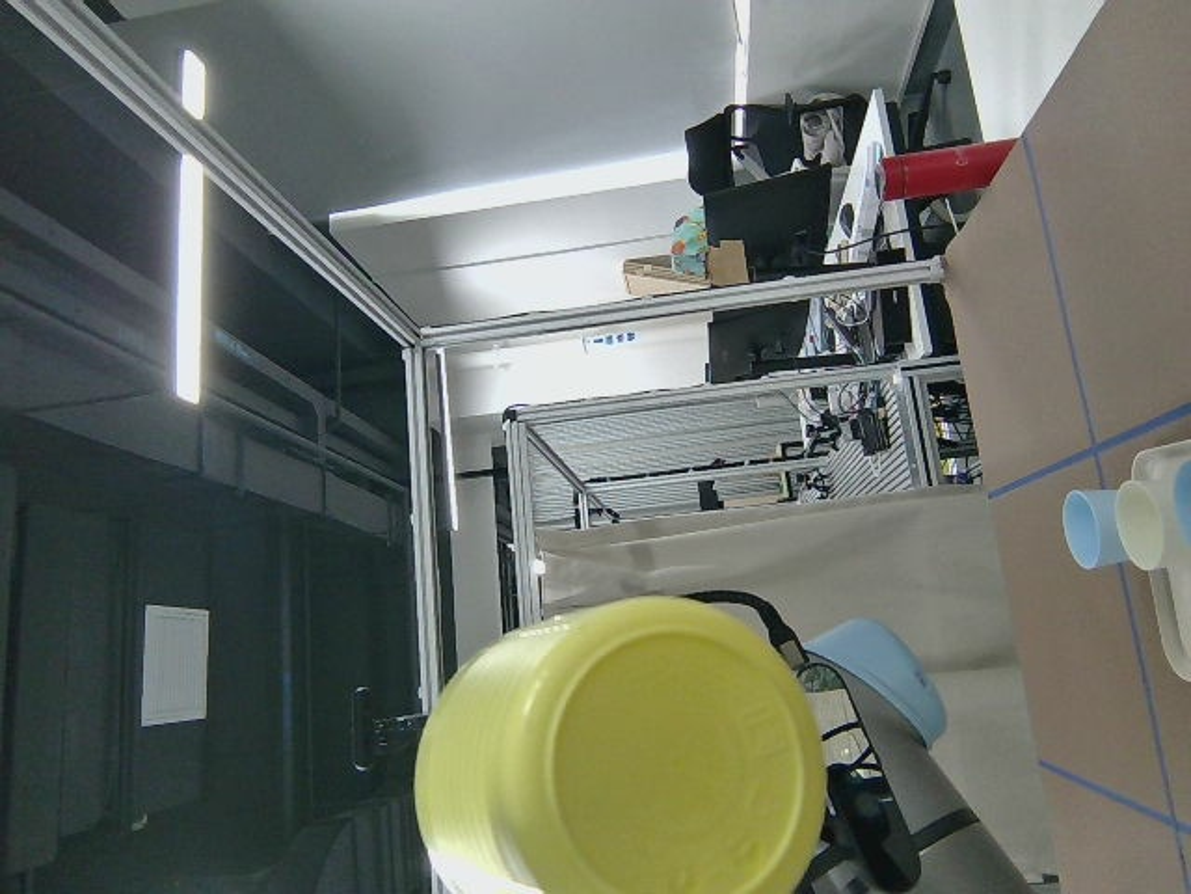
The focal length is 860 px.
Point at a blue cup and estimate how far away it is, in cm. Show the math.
Location: (1089, 511)
Edges: (1086, 490), (1099, 567)
Apparent span = sqrt((1099 - 1086)**2 + (567 - 490)**2) = 78 px
Physical span ~ 7.3 cm
Distance from the camera = focal length * physical span / apparent span = 860 * 7.3 / 78 = 80.5 cm
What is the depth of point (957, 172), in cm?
125.9
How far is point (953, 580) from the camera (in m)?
1.873
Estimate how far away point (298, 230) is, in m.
1.069
